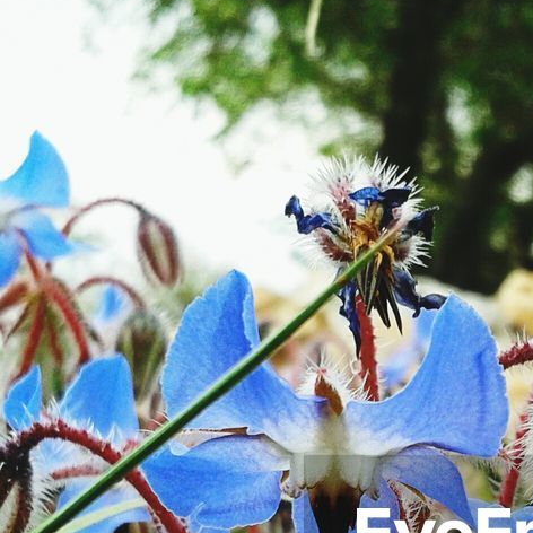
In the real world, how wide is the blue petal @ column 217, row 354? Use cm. 0.7
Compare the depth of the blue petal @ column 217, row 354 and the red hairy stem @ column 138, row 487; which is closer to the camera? blue petal
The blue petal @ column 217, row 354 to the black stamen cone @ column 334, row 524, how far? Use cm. 1.3
